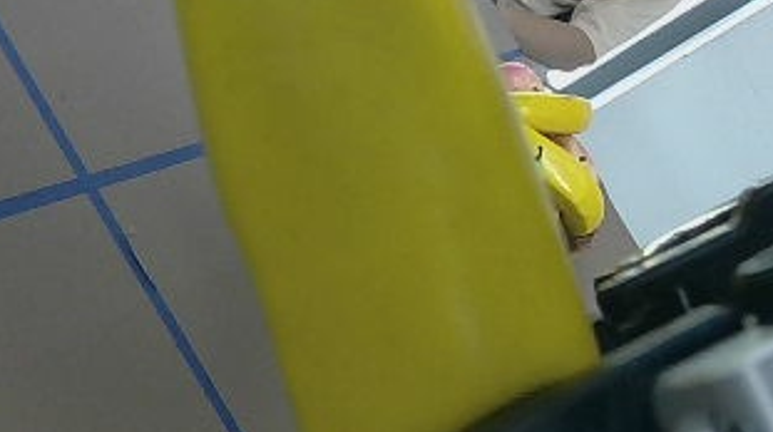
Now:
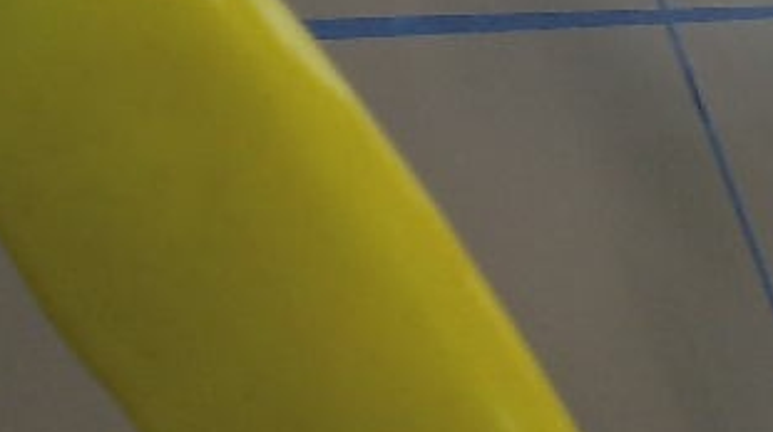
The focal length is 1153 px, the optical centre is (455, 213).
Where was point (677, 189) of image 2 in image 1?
[115, 383]
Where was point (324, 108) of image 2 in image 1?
moved
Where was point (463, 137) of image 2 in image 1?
out of view
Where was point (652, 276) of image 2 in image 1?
out of view
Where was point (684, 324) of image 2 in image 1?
out of view
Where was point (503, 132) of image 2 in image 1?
out of view
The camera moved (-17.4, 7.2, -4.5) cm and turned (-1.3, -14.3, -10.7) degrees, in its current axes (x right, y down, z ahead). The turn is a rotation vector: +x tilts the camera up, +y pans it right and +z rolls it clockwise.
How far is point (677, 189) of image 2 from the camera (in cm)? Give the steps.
Match in image 1: (115, 383)
Lens distortion: small
With the camera's turn undone = (115, 383) rotated by (1.3, 14.3, 10.7) degrees = (389, 313)
Shift in x = 389 - 677 = -288 px
Pixels from centre = 389 - 455 = -66 px
Depth = (focal length * move right - pixels from centre * move ahead) / shift = (1153 * (-17.4) - (-66) * (-4.5)) / (-288) = (-20062.2 - 297) / (-288) = -20359.2 / (-288) = 70.7 cm
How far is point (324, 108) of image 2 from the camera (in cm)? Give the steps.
Match in image 1: it moved, so can't triangulate
Depth by eye ~ 10.9 cm
